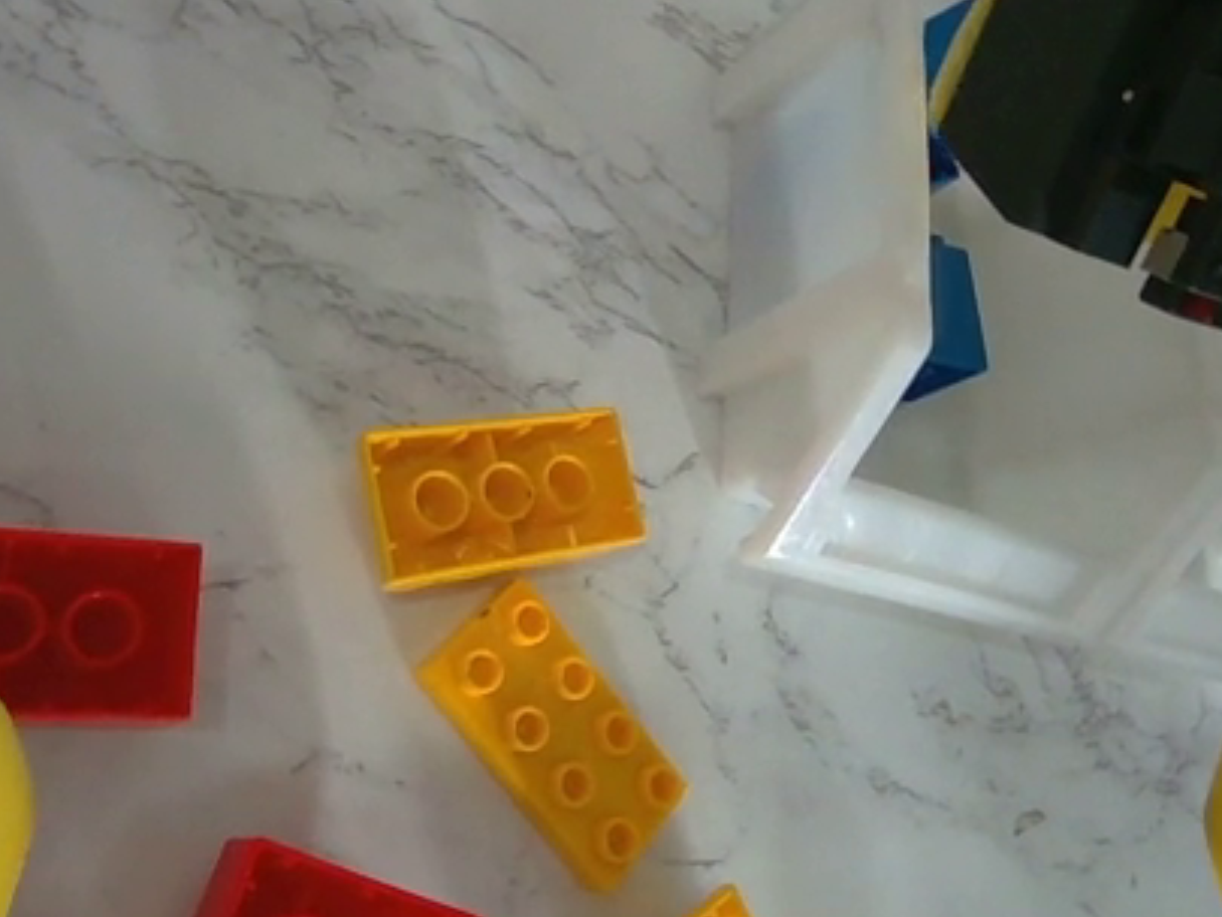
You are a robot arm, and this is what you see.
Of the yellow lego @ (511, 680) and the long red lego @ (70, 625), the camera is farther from the yellow lego.
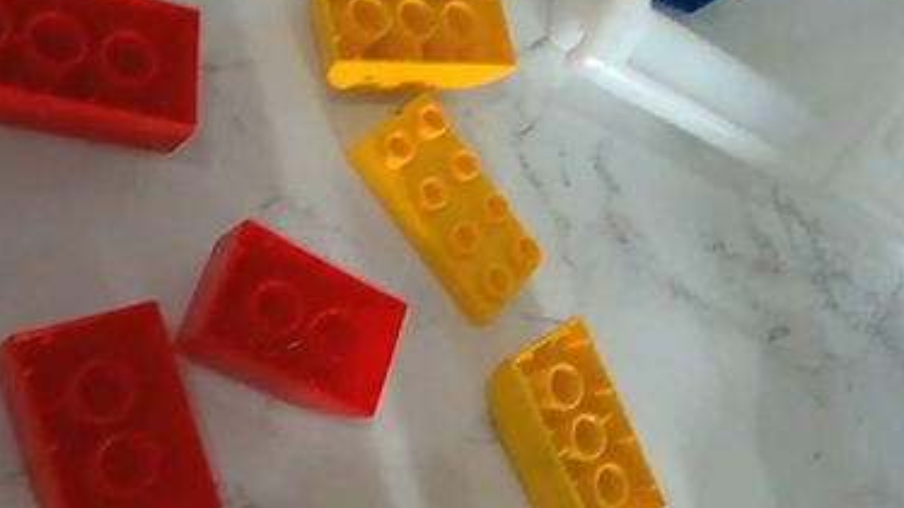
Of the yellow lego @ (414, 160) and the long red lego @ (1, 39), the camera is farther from the yellow lego.
